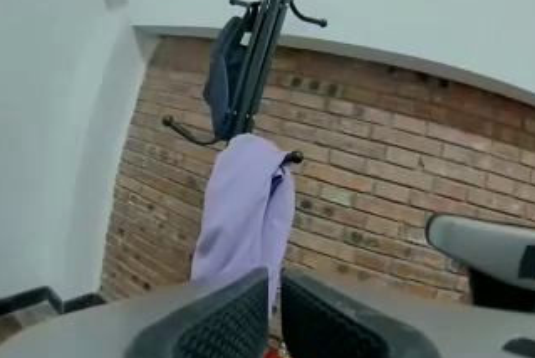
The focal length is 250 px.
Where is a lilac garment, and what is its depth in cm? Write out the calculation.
Location: (250, 194)
Edge pixels: (202, 211), (289, 230)
Size in the image = √((289 - 202)² + (230 - 211)²) = 89 px
Actual size ≈ 14.7 cm
Distance = focal length · actual size / size in the image = 250 · 14.7 / 89 = 41.3 cm
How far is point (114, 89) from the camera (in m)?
0.992
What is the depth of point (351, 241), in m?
0.774
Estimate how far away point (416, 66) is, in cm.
70.1
